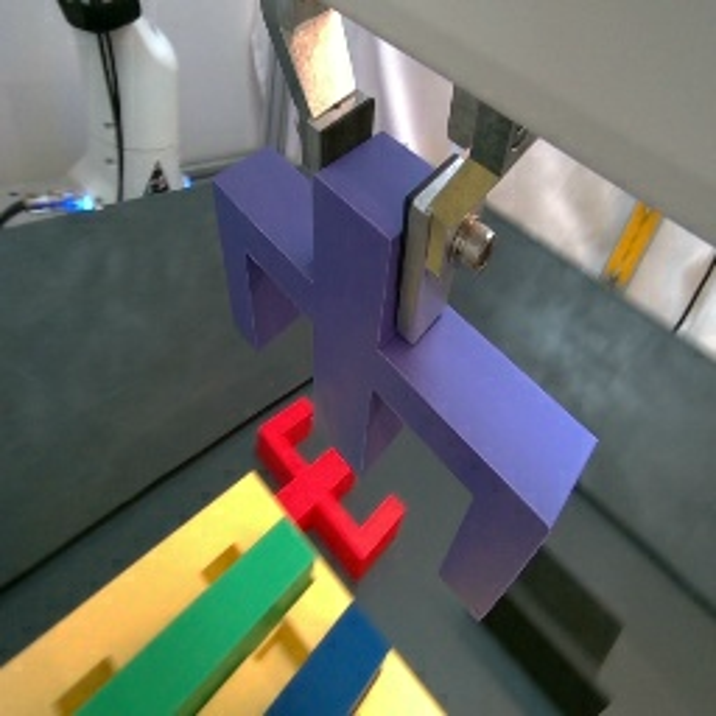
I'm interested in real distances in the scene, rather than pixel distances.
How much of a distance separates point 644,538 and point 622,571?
0.186ft

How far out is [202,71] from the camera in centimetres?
95.0

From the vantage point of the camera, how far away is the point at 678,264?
2.055ft

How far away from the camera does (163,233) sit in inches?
17.80

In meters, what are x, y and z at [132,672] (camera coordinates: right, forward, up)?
(-0.132, 0.263, -0.142)

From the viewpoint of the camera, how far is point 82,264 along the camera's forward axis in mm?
399

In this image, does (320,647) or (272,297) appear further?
(320,647)

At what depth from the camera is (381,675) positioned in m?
0.323

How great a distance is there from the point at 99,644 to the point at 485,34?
0.347 m

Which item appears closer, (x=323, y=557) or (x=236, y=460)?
(x=323, y=557)

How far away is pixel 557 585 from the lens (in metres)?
0.444

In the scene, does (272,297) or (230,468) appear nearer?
(272,297)

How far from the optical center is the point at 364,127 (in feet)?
0.444

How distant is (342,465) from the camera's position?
0.468 metres

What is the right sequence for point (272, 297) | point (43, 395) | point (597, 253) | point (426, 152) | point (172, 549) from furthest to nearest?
1. point (426, 152)
2. point (597, 253)
3. point (43, 395)
4. point (172, 549)
5. point (272, 297)

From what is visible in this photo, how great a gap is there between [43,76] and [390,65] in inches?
23.92

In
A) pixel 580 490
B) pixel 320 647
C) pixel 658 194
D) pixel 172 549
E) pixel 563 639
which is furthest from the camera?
pixel 580 490

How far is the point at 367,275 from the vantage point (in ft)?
0.418

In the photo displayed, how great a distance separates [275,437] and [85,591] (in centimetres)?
19.6

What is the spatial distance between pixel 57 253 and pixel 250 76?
775mm

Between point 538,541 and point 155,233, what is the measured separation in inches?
17.01

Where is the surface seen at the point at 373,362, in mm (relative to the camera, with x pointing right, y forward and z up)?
(8, 144, 0)

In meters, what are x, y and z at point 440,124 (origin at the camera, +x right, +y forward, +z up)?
(0.156, 0.746, 0.304)
